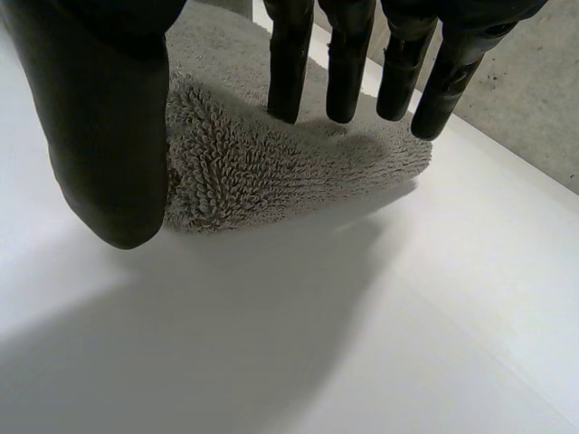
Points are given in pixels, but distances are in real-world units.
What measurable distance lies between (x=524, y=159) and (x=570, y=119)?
0.081m

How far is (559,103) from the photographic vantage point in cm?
53.9

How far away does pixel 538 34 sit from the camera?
53.1 centimetres

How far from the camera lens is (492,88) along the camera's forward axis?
1.911 ft

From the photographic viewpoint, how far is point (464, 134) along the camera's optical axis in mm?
536

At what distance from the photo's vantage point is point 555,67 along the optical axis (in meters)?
0.530

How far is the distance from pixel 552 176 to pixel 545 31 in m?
0.221

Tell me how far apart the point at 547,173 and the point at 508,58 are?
19.4 cm

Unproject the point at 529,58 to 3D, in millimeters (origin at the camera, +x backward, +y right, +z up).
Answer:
(-544, 375, 241)

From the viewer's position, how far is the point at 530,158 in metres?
0.579

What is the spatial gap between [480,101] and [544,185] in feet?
0.613

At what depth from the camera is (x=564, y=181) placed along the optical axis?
561 millimetres

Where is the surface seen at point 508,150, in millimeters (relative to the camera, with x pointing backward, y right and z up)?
(-584, 367, 105)

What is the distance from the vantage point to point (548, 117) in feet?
1.808

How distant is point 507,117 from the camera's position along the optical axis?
58.1cm

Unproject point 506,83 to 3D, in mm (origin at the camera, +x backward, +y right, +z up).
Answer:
(-570, 355, 211)
